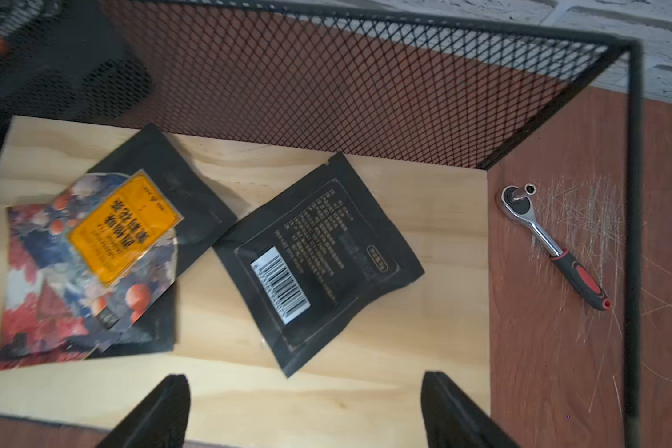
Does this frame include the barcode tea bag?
yes
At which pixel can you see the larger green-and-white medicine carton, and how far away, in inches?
I can't spot any larger green-and-white medicine carton.
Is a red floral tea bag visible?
yes
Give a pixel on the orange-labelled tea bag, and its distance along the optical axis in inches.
(121, 233), 6 inches
